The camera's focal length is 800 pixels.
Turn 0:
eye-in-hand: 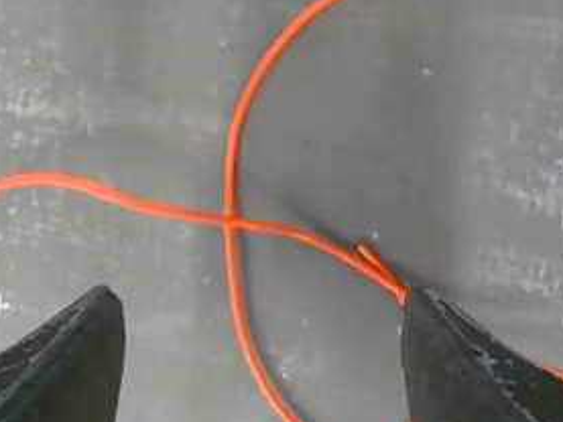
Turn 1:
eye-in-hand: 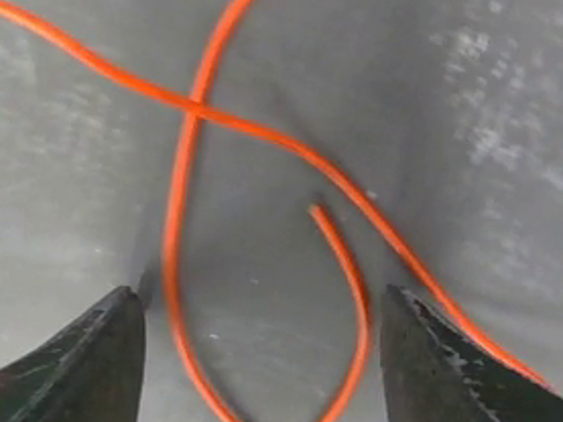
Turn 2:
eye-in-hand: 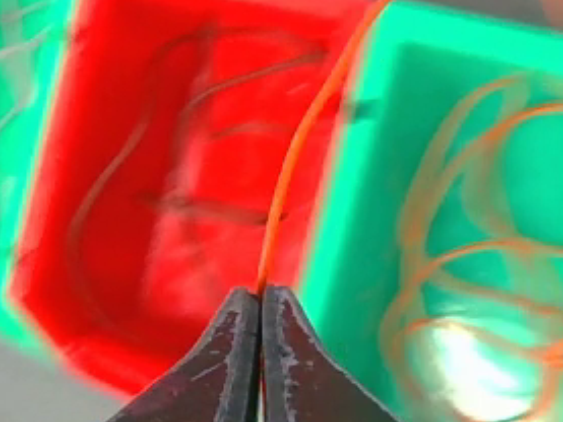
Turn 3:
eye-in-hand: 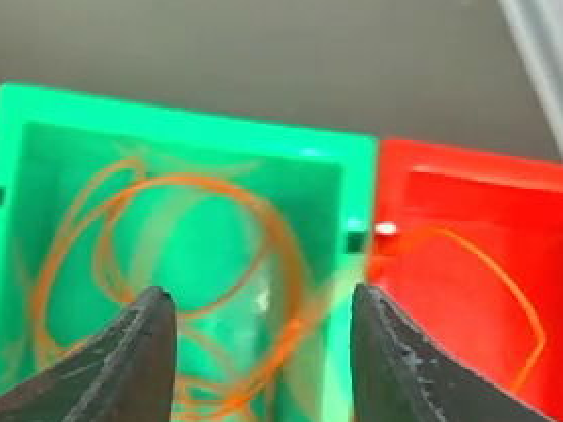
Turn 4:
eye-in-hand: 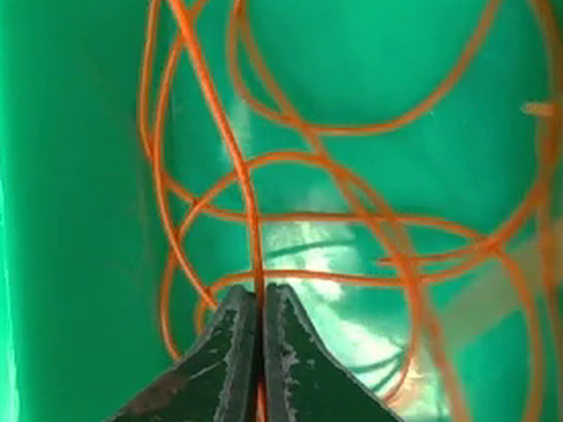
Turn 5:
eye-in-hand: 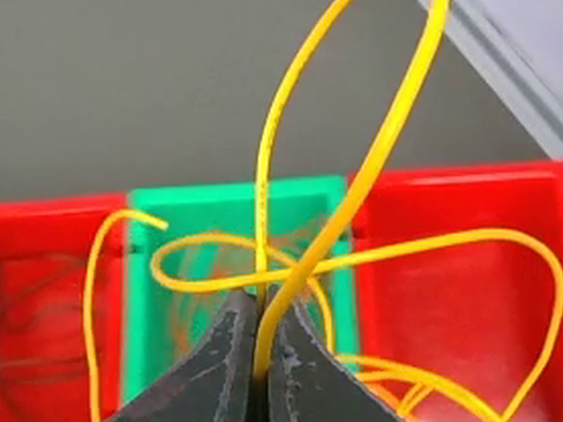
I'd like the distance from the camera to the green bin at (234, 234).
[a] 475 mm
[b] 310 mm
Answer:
a
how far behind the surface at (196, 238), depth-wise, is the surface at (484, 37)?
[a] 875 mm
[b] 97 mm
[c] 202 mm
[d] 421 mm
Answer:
b
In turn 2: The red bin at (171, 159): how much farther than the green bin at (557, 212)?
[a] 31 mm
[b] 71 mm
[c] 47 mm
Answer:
b
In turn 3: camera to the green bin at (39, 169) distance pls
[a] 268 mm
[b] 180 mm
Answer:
a
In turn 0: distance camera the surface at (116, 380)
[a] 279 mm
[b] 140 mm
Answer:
b
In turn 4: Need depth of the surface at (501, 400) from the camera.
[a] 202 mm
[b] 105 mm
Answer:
a
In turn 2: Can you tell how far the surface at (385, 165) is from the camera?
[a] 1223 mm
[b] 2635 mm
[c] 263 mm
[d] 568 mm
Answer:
c
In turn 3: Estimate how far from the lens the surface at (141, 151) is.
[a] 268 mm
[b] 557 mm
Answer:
a
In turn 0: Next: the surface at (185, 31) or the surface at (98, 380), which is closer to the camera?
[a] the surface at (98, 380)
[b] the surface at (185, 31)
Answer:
a
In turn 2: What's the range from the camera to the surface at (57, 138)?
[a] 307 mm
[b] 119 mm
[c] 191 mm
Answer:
a
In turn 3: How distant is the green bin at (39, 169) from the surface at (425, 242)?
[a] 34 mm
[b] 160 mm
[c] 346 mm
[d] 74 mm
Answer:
b
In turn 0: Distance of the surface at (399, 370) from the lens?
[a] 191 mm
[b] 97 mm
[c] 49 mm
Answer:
a
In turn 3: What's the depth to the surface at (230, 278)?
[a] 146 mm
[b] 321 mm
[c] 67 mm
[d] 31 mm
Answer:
b
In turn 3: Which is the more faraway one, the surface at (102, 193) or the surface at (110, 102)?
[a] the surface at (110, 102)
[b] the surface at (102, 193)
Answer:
b
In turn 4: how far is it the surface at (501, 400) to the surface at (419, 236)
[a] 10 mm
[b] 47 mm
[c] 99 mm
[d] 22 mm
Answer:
b
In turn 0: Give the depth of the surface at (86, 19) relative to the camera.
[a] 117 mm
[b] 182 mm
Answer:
b
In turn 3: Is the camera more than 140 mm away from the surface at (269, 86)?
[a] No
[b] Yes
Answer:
b
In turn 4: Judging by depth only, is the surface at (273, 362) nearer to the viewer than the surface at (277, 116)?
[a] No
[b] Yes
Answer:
b
